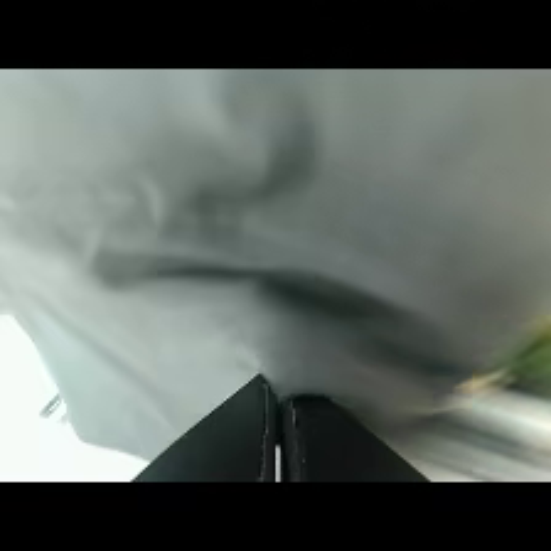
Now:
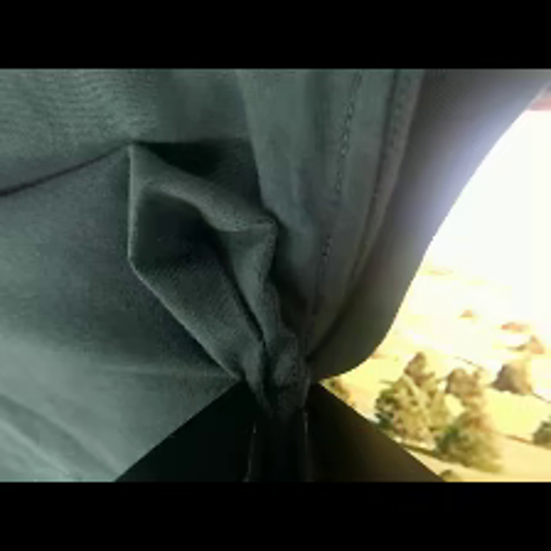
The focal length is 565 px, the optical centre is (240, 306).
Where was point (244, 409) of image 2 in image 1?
on the gripper
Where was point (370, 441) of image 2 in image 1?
on the gripper
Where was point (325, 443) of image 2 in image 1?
on the gripper
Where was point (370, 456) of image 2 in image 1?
on the gripper
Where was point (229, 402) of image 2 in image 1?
on the gripper
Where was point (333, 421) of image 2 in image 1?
on the gripper
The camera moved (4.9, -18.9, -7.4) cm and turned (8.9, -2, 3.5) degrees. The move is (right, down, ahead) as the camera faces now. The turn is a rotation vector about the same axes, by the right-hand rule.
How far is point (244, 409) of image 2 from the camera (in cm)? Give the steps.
Match in image 1: it moves with the camera, so can't triangulate
Depth: about 13.6 cm
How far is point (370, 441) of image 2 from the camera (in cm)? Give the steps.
Match in image 1: it moves with the camera, so can't triangulate
Depth: about 11.9 cm
